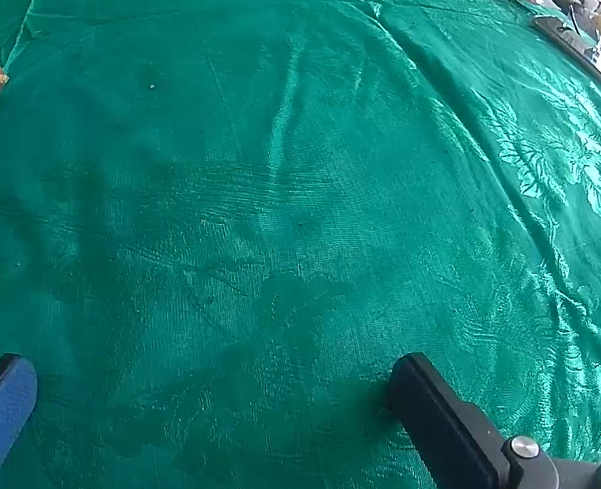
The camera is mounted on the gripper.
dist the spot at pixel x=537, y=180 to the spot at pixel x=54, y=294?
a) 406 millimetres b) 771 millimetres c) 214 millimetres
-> c) 214 millimetres
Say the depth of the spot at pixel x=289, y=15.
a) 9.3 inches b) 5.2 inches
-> a) 9.3 inches
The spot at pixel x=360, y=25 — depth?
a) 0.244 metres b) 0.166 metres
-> a) 0.244 metres
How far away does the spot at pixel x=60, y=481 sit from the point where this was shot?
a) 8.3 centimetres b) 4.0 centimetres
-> a) 8.3 centimetres
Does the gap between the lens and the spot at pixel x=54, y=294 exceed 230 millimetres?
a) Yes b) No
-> b) No
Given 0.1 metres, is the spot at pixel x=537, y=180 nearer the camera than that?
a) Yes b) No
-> b) No
